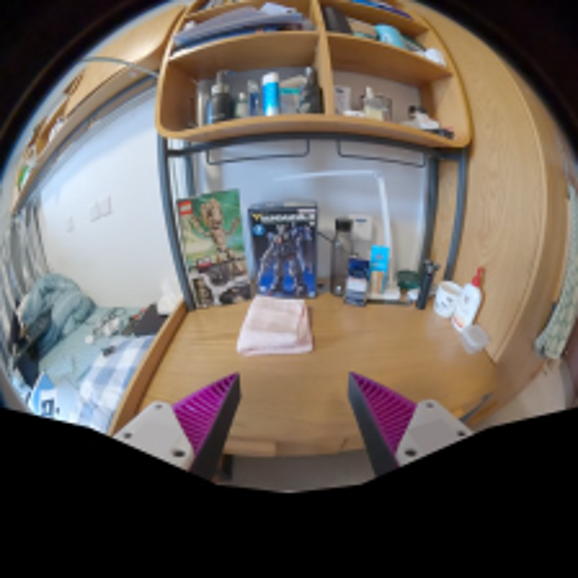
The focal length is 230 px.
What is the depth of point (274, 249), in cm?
66.2
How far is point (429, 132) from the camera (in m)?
0.388
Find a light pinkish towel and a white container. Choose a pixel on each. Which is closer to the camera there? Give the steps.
Light pinkish towel: at (272, 326), depth ≈ 57.0 cm
White container: at (470, 300), depth ≈ 48.9 cm
Compare the depths: 48.9 < 57.0
Closer to the camera: white container
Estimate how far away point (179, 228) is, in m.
0.608
